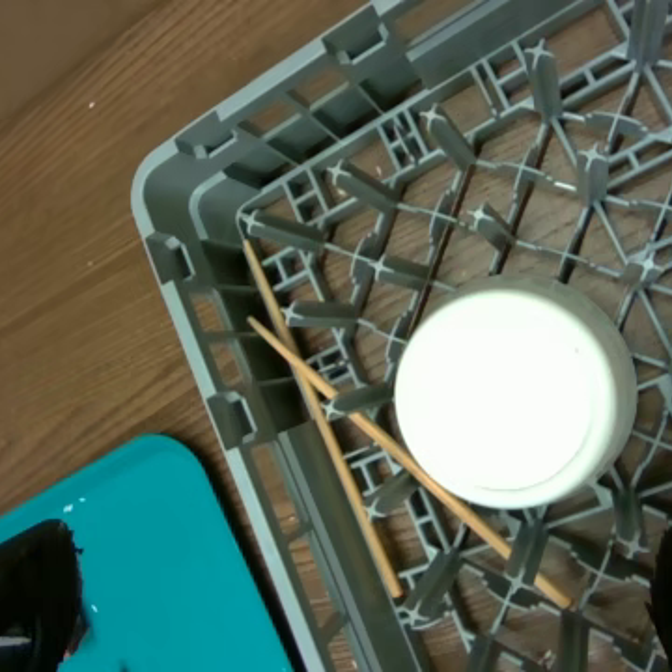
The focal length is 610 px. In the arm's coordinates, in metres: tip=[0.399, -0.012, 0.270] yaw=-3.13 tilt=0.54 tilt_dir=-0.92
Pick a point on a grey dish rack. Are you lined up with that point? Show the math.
Grey dish rack: at (488, 137)
Going straight down, the gripper lands at: (505, 413)
Offset right in the image ≈ -0.022 m
Offset up in the image ≈ 0.150 m
Image right, in the arm's axes = (cos(yaw), sin(yaw)) = (cos(-3.13), sin(-3.13)) = (-1.000, -0.012)
Image up, in the arm's axes = (-sin(yaw), cos(yaw)) = (0.012, -1.000)
Move = offset right × image right + offset up × image up = -0.022 × (-1.000, -0.012) + 0.150 × (0.012, -1.000) = (0.024, -0.150) m
Goal = tip + move = (0.399, -0.012) + (0.024, -0.150) = (0.423, -0.162) m
Length of the move = √(0.024² + (-0.150)²) = 0.152 m
Lined up (within 0.02 m)? 0.152 ≥ 0.02, so no
